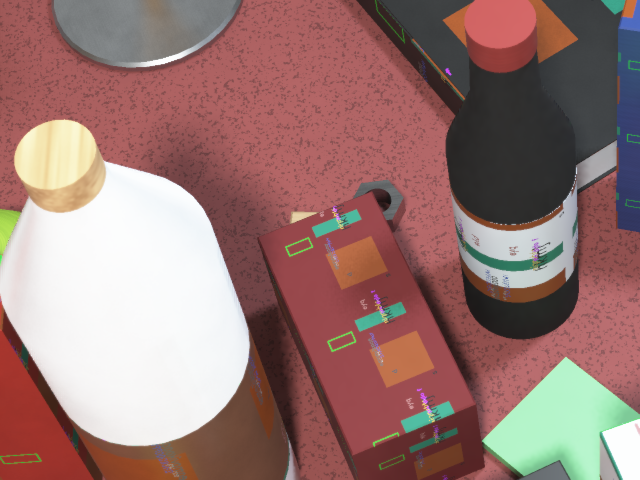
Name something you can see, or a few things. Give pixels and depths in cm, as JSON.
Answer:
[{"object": "box", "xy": [372, 346], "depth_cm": 84.6}]

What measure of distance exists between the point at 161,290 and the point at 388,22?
384 millimetres

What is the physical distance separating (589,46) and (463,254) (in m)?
0.165

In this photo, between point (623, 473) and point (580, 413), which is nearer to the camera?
point (623, 473)

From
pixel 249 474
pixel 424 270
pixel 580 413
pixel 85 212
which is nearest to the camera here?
pixel 85 212

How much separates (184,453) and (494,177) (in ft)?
0.609

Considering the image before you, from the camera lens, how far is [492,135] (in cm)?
78.3

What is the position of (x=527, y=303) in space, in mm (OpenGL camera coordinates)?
(104, -32, -888)

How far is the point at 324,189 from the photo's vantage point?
98.5 centimetres

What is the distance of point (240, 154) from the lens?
1.005 meters

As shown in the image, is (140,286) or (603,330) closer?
(140,286)

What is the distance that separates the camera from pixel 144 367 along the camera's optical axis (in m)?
0.689

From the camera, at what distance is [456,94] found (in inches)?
38.36

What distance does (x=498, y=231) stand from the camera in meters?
0.830

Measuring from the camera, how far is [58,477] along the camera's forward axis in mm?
891

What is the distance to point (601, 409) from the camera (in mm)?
887

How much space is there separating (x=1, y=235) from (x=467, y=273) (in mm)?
239

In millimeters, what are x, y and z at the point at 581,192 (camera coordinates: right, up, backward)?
(142, 26, -961)
